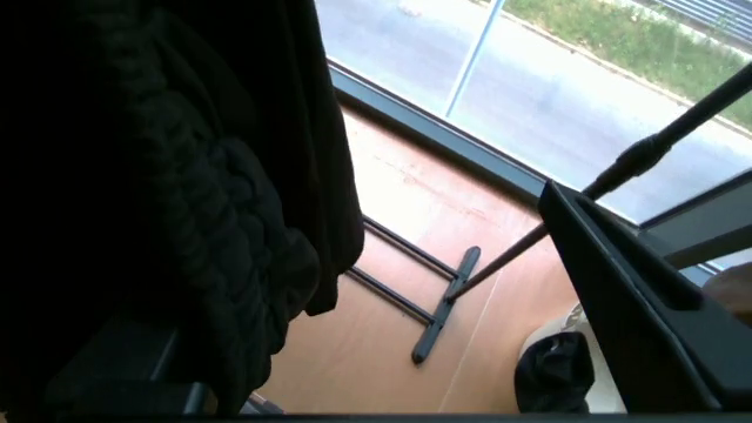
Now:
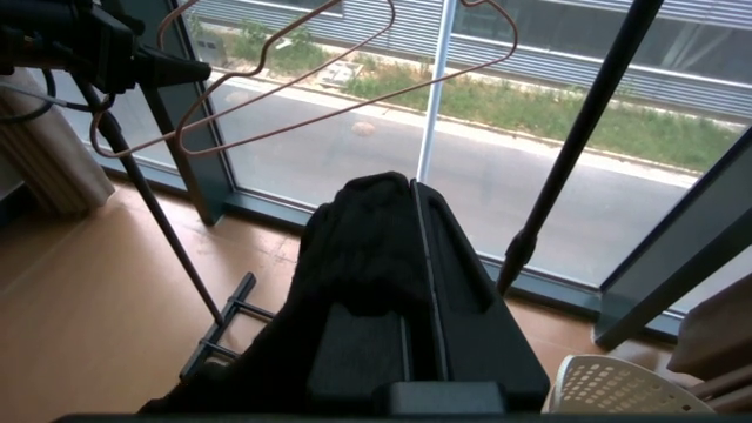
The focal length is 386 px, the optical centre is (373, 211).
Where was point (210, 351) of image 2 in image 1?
hidden
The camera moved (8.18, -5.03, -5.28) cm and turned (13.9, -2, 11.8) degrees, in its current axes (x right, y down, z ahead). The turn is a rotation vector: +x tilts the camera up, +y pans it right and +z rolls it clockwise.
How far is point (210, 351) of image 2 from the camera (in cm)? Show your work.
Match in image 1: hidden, so can't triangulate
Depth ≈ 124.5 cm
